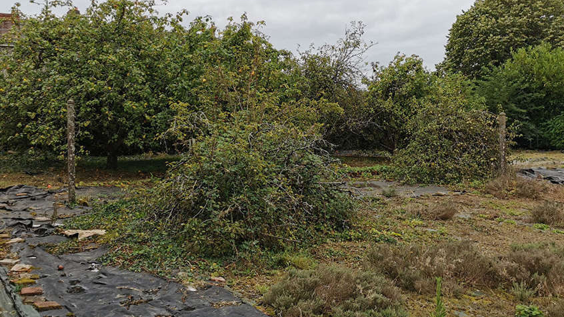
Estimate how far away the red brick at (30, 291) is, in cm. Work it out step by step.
Endpoints: (19, 291), (43, 290)
Real size ≈ 21.1 cm
Size in the image = √((43 − 19)² + (291 − 290)²) = 24 px
Focal length ≈ 460 px
Depth = focal length × real size / size in the image = 460 × 21.1 / 24 = 404.4 cm
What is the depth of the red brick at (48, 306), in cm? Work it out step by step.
Endpoints: (34, 305), (60, 305)
Real size ≈ 22.3 cm
Size in the image = 60 − 34 = 26 px
Depth = focal length × real size / size in the image = 460 × 22.3 / 26 = 394.5 cm
